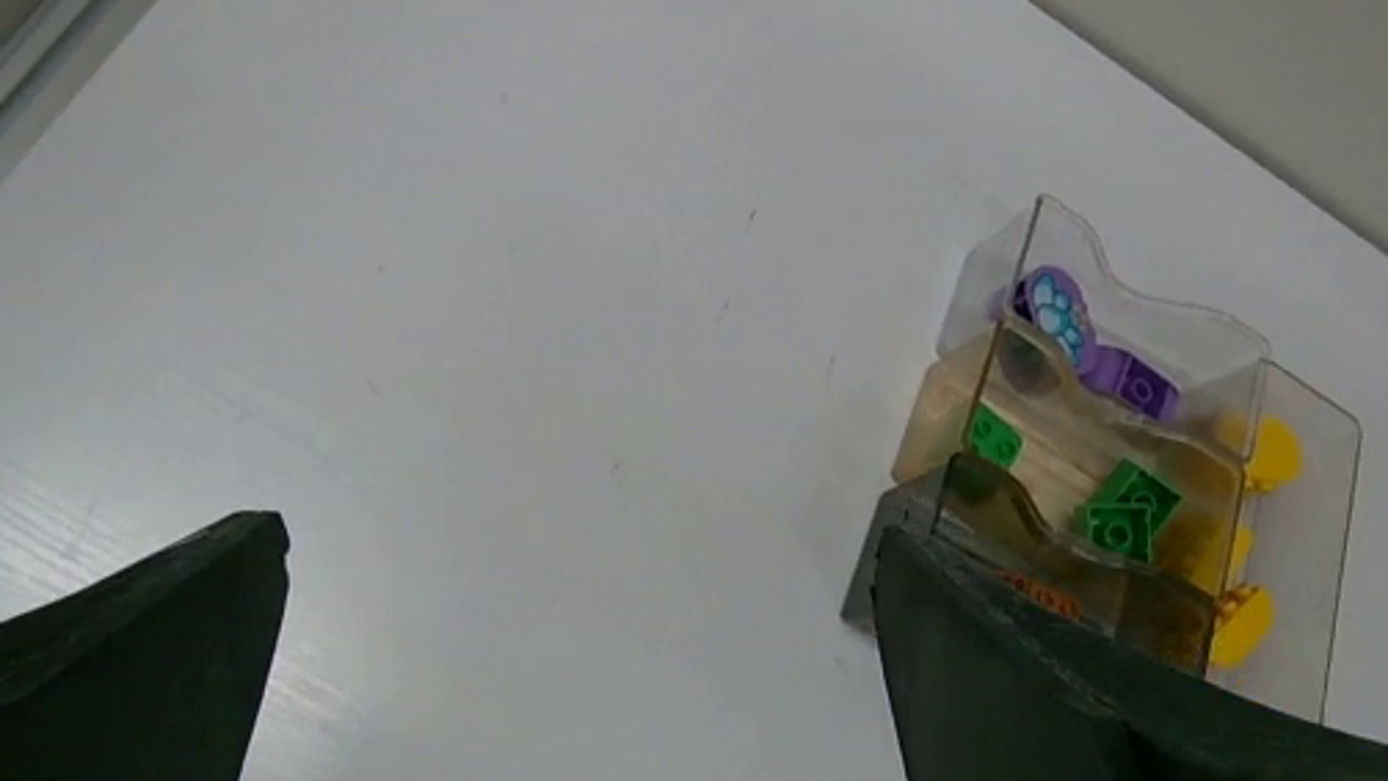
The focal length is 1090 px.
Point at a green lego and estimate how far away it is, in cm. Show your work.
Location: (1129, 484)
Edge pixels: (1104, 480), (1169, 517)
Apparent size = √((1169 - 1104)² + (517 - 480)²) = 75 px
True size ≈ 3.7 cm
Distance = focal length × true size / apparent size = 1090 × 3.7 / 75 = 53.8 cm
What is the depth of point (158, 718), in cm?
10.9
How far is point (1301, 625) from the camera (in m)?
0.57
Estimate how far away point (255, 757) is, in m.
0.42
